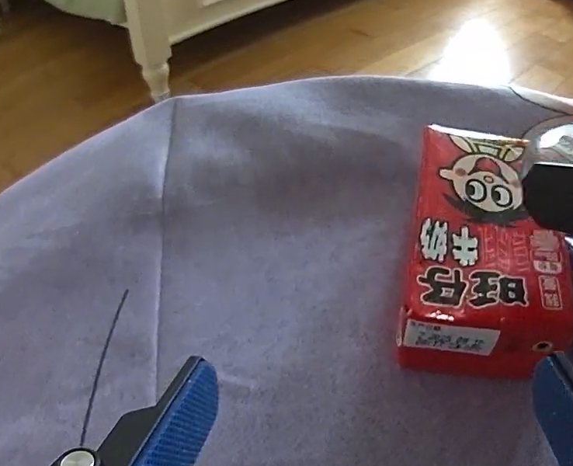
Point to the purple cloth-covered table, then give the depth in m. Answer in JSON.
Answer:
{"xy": [251, 269], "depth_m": 0.164}

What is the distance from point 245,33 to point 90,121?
64.4 centimetres

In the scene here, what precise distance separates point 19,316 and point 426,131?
16.3 cm

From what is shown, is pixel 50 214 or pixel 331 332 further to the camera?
pixel 50 214

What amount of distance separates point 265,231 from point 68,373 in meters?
0.09

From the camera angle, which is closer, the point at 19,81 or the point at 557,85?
the point at 557,85

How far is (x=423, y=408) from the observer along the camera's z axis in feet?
0.42

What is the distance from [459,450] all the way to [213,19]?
1415 mm

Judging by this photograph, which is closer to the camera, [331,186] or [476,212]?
[476,212]

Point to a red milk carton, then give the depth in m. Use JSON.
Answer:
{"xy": [480, 262], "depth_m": 0.125}

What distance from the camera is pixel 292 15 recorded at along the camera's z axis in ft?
5.50

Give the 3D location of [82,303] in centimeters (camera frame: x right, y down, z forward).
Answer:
(-7.3, 2.4, 15.8)

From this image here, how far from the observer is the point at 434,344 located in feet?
0.41

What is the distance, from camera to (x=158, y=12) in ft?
3.79

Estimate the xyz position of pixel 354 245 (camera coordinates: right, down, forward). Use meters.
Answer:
(0.024, 0.004, 0.168)

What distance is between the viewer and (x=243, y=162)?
192 mm

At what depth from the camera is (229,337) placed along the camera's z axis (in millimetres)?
148

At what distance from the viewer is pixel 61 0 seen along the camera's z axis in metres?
1.55

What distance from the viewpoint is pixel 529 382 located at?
0.13 metres
